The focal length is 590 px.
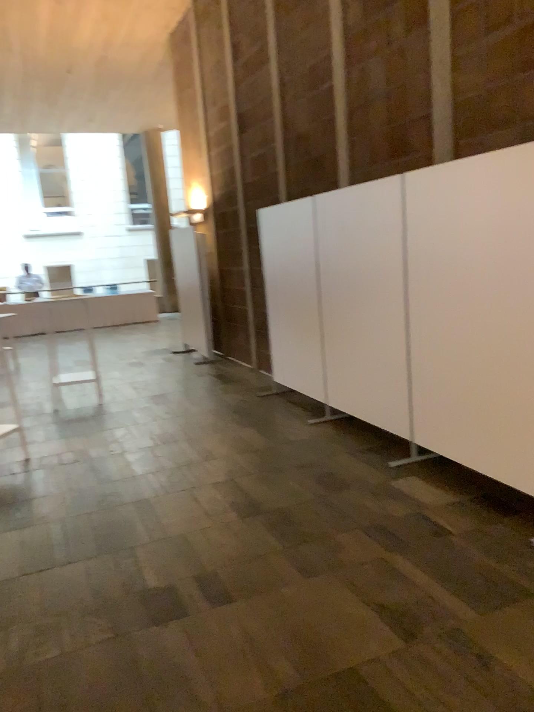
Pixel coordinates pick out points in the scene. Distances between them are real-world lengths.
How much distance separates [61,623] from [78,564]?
0.51 metres

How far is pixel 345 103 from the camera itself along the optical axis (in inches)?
184

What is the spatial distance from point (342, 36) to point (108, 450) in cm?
375

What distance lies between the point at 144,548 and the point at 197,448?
5.13ft

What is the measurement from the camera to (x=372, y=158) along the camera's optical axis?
4.43 m

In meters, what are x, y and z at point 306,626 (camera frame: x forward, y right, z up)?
(2.42, 0.15, -1.11)

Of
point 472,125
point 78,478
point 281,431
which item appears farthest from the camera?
point 281,431

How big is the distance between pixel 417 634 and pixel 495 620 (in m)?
0.33

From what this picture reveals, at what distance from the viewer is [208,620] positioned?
2.52 m

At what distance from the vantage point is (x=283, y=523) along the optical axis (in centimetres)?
334

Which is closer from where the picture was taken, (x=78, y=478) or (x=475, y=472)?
(x=475, y=472)

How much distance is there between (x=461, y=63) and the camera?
3467 mm

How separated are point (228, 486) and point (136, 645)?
62.1 inches

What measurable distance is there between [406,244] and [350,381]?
1355 mm

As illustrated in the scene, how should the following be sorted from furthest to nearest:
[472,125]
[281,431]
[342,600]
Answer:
[281,431]
[472,125]
[342,600]

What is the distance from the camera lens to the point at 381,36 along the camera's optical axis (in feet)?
13.6

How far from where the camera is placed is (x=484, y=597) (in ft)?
8.28

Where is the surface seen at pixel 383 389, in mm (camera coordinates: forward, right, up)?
(4340, 847, -260)

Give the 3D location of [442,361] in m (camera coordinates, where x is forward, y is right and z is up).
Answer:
(3.65, 1.07, -0.05)

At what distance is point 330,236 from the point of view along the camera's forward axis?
185 inches

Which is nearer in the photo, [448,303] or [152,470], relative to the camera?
[448,303]

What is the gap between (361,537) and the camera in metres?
3.11

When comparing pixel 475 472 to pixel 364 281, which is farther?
pixel 364 281
